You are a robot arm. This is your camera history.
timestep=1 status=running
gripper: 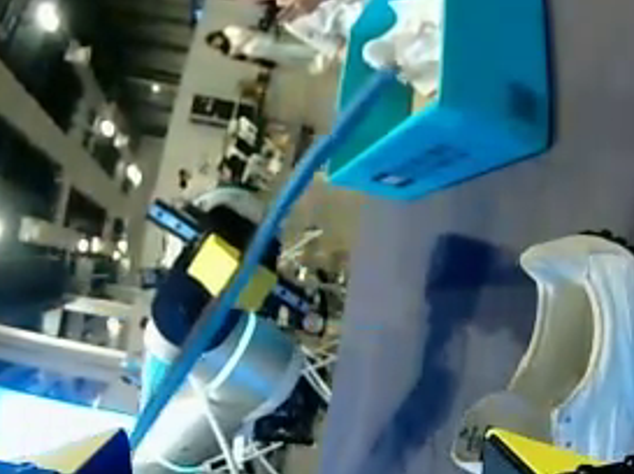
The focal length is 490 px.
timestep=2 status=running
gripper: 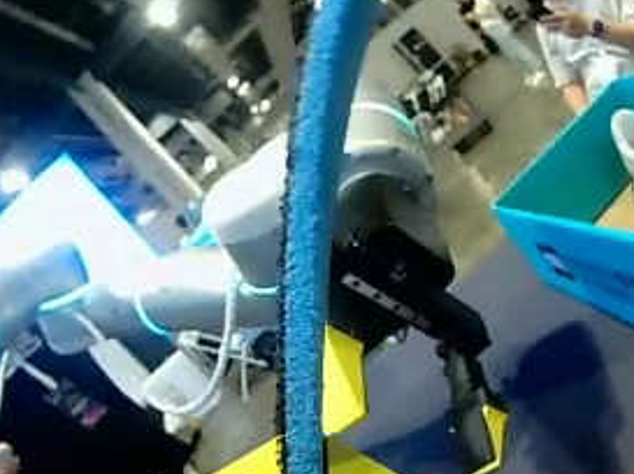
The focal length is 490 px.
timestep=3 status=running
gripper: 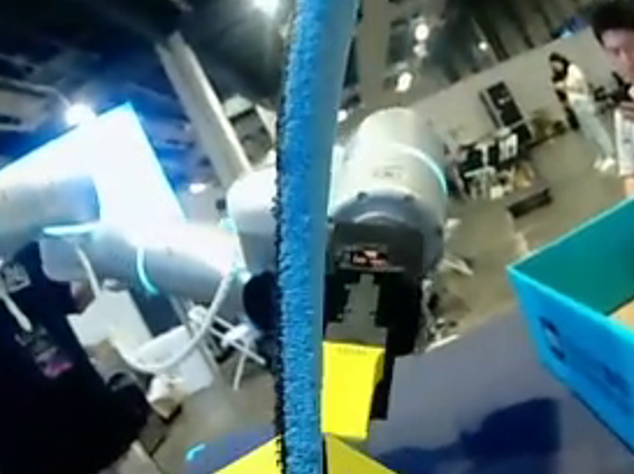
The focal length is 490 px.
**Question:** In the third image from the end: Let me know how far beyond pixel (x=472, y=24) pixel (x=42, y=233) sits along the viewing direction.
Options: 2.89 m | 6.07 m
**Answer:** 6.07 m

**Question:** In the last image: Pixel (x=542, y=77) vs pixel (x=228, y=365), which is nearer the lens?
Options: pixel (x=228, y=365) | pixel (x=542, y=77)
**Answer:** pixel (x=228, y=365)

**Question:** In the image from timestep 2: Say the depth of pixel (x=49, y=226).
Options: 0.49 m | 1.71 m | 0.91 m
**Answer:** 1.71 m

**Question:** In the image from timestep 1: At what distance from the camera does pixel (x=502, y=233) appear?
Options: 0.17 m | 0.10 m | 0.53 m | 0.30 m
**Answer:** 0.53 m

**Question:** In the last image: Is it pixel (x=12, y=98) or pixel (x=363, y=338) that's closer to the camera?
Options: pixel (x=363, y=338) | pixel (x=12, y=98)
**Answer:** pixel (x=363, y=338)

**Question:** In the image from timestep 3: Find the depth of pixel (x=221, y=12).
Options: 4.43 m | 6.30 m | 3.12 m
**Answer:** 6.30 m

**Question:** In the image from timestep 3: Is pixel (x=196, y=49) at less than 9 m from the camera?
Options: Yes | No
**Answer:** Yes

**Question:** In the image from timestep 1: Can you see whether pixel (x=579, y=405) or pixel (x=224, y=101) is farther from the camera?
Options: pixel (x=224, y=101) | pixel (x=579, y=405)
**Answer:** pixel (x=224, y=101)

